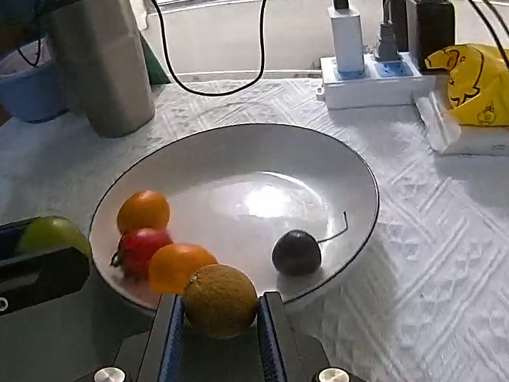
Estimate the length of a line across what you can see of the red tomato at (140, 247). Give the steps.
True size ~ 3.0 cm
Endpoints: (123, 271), (154, 229)
Apparent size = sqrt((154 - 123)**2 + (271 - 229)**2) = 52 px
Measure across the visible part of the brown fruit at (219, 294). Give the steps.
True size ~ 2.4 cm
Endpoints: (213, 264), (228, 337)
Apparent size = sqrt((228 - 213)**2 + (337 - 264)**2) = 75 px
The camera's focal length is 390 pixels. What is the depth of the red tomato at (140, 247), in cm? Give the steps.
Depth = focal length * true size / apparent size = 390 * 3.0 / 52 = 22.5 cm
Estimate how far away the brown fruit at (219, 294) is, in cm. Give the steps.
Depth = focal length * true size / apparent size = 390 * 2.4 / 75 = 12.5 cm
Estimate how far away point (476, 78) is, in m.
0.236
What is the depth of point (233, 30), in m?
1.837
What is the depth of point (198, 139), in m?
0.304
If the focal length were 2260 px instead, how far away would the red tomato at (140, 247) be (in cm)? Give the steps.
Depth = focal length * true size / apparent size = 2260 * 3.0 / 52 = 130.4 cm
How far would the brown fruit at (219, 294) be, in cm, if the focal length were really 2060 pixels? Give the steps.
Depth = focal length * true size / apparent size = 2060 * 2.4 / 75 = 65.9 cm
